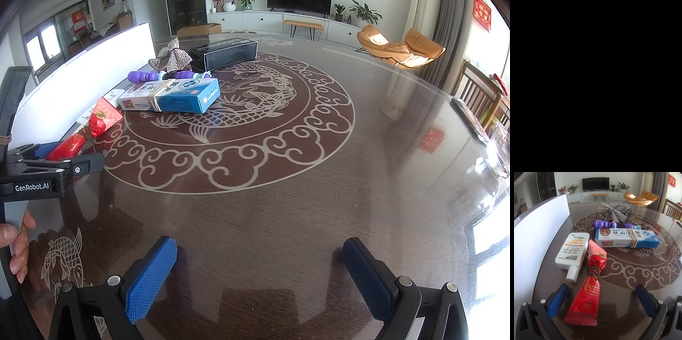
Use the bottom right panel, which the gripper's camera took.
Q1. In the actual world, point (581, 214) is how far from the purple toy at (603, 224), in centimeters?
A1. Somewhere around 18cm.

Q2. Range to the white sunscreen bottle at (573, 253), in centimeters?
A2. The white sunscreen bottle at (573, 253) sits about 13cm away.

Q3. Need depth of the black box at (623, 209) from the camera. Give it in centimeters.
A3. It's roughly 23cm from the lens.

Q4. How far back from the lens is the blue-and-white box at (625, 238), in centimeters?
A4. The depth is 14cm.

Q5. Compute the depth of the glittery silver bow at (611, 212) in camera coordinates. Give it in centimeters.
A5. About 18cm.

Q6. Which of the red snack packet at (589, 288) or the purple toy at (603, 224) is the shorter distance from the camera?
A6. Pretty sure it's the red snack packet.

